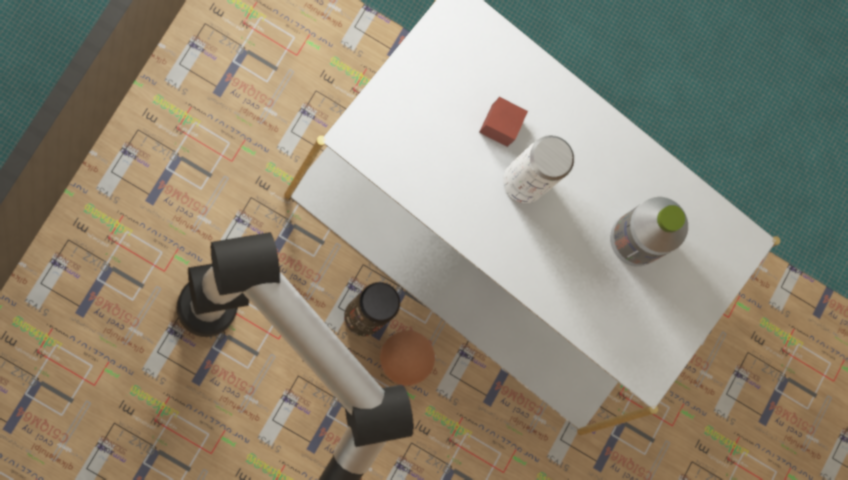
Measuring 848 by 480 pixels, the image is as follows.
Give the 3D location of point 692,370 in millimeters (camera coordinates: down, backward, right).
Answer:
(179, -2582, 369)

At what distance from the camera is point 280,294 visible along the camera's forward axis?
79.58 inches

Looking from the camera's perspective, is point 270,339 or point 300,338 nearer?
point 300,338

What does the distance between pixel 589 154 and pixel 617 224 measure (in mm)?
97

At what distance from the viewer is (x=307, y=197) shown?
251.4 cm

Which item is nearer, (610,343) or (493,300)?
(610,343)

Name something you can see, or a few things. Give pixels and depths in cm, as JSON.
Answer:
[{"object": "can", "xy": [372, 309], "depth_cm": 237.2}]

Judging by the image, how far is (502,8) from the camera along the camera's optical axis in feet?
11.043

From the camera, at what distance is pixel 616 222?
7.399ft

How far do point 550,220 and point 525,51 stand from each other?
0.210 m

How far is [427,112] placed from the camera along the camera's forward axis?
224.5 cm

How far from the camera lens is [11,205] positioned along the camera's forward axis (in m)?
2.042

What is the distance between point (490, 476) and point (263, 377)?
0.329 metres

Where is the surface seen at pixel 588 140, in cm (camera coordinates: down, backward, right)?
(-12.1, -227.9, 19.9)

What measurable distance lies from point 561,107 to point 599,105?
48 millimetres

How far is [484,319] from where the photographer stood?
2532 mm

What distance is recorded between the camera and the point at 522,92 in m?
2.273

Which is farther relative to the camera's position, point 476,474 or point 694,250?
point 476,474
